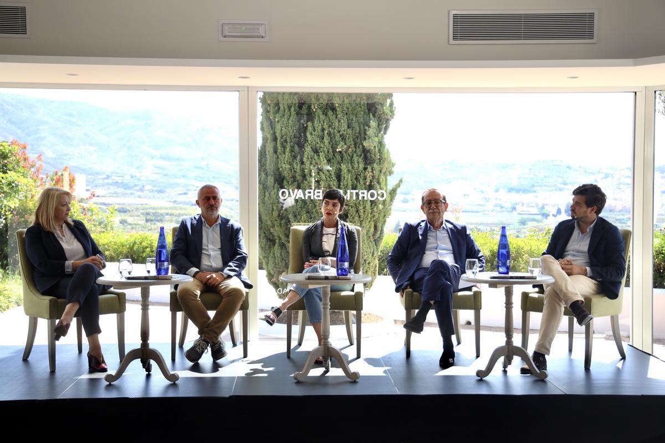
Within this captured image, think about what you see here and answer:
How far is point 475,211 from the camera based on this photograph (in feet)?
20.5

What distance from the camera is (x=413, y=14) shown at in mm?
5457

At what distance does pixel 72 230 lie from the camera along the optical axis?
5.12 m

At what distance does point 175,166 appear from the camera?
621cm

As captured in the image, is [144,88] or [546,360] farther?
[144,88]

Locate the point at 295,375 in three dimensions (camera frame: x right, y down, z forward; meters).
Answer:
(-0.26, 1.07, 4.57)

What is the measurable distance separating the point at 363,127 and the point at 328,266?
6.24 feet

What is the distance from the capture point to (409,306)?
514cm

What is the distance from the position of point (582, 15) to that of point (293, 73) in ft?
7.96

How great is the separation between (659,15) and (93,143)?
5.08 meters

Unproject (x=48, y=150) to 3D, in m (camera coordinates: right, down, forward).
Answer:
(-2.64, -0.66, 6.10)

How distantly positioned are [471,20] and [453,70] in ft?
1.65

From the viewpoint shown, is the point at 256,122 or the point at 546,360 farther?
the point at 256,122

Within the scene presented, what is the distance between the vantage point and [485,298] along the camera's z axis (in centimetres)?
625

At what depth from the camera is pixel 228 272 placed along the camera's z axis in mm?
5152

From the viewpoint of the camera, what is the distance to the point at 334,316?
6.04m

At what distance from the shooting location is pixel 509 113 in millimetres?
6184

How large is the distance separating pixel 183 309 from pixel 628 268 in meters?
4.03

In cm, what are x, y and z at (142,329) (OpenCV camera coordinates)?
(-133, 76, 458)

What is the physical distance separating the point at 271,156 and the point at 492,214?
2167 millimetres
